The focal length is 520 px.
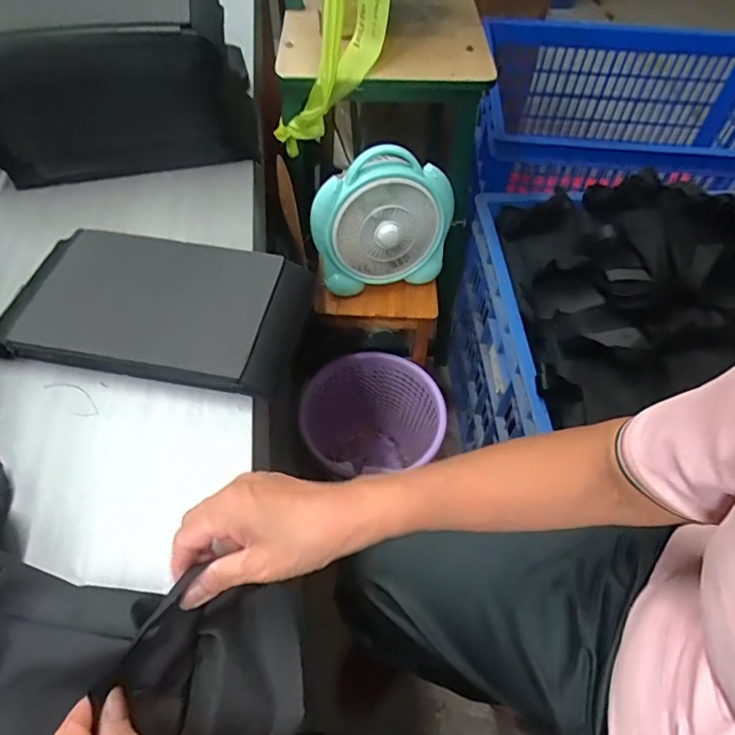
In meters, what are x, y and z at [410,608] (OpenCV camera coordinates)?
(0.042, 0.237, 0.511)

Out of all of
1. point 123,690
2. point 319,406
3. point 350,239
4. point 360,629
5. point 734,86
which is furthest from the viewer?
point 734,86

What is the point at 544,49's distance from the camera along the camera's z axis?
4.725ft

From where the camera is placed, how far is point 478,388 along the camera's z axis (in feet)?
3.62

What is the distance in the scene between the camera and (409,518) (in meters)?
0.34

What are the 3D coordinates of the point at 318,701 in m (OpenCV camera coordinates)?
(-0.085, 0.576, 0.896)

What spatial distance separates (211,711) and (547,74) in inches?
69.22

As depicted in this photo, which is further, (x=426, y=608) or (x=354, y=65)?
(x=354, y=65)

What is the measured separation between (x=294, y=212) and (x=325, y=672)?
0.78 metres

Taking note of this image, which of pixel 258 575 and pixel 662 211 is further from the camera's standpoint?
pixel 662 211

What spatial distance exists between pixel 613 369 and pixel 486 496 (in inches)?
19.30

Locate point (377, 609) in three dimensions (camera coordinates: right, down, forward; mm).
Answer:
(10, 253, 542)

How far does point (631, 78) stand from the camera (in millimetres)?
1549

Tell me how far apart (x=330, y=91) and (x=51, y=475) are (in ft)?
2.07

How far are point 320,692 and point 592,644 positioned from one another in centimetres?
63.1

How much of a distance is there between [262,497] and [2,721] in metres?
0.19

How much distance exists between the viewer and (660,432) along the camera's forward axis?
0.32 metres

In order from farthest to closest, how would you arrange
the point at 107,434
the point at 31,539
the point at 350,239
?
the point at 350,239
the point at 107,434
the point at 31,539

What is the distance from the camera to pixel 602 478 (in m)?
0.38

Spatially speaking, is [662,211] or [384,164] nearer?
[384,164]

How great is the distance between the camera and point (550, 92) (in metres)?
1.61

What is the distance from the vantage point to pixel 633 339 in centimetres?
77.6

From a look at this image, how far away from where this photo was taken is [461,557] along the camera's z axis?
492 millimetres
